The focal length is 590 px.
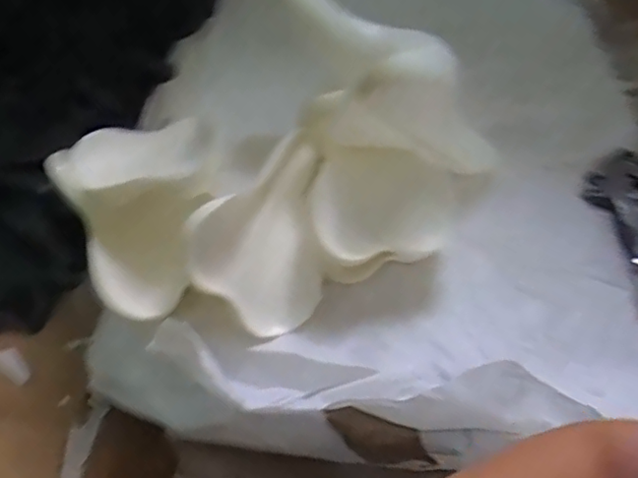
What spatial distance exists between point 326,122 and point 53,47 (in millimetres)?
462

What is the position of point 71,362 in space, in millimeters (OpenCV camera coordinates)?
(-315, 157, 724)

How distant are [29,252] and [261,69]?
1.429 feet

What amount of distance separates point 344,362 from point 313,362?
0.03m

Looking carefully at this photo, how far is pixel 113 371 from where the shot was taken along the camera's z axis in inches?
25.40

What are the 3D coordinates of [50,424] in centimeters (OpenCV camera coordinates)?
(-32.3, 22.4, 68.6)

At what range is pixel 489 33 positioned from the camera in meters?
0.83

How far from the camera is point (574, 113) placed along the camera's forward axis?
0.83m

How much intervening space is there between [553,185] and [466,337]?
0.24m

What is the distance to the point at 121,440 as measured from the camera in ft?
2.48

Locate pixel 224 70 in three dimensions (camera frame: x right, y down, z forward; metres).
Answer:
(-0.148, -0.265, 0.905)

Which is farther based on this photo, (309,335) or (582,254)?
(582,254)

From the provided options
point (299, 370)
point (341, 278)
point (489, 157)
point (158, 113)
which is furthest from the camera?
point (158, 113)

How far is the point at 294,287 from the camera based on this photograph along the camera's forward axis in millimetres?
645

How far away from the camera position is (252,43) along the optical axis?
897 millimetres

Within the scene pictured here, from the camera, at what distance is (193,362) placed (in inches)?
22.70

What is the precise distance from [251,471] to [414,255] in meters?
0.33

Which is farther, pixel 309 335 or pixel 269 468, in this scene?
pixel 269 468

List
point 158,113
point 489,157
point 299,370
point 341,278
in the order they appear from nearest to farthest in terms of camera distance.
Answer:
point 299,370, point 341,278, point 489,157, point 158,113

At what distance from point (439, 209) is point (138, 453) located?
49.7 cm

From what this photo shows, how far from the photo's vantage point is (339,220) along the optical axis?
0.66 m

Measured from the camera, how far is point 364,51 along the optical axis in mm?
702

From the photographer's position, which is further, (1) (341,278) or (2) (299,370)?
(1) (341,278)
